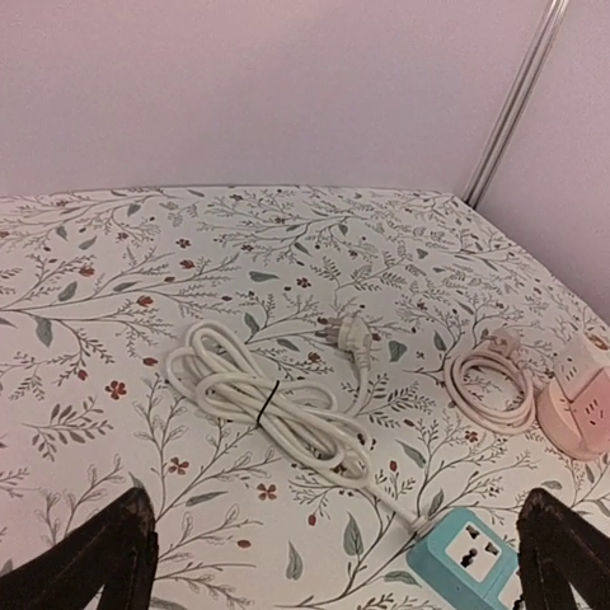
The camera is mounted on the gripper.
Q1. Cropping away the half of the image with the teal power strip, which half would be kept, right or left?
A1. left

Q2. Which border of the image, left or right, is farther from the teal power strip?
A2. left

